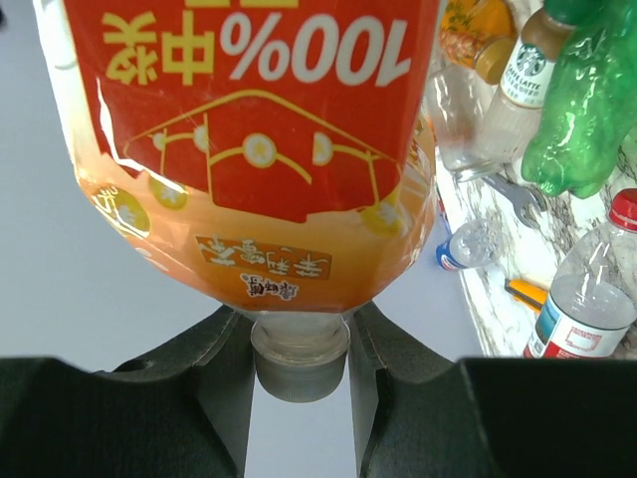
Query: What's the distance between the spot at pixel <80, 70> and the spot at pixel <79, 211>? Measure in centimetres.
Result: Roughly 63.0 centimetres.
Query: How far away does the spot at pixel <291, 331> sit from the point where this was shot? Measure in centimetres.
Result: Depth: 9.8 centimetres.
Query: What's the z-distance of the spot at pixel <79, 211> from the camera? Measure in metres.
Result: It's 0.592 metres away.
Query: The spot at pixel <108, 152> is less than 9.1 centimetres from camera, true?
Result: yes
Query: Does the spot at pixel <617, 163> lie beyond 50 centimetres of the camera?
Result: no
